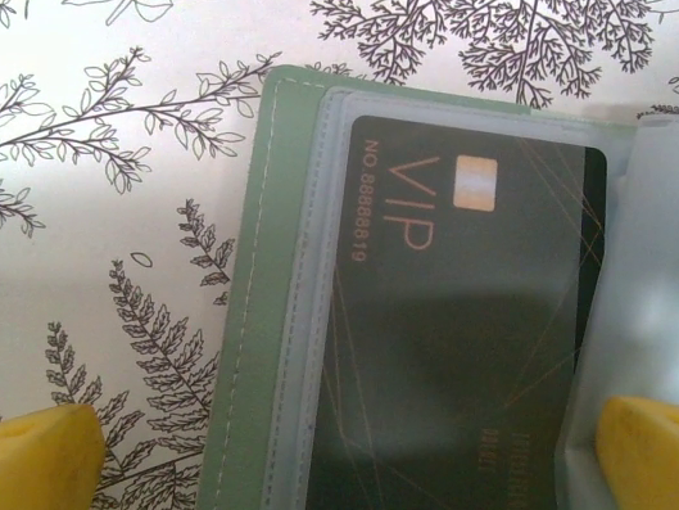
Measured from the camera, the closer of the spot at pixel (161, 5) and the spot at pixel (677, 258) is the spot at pixel (677, 258).
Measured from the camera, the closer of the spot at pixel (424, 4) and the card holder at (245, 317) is the card holder at (245, 317).
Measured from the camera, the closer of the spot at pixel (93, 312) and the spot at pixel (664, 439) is the spot at pixel (664, 439).
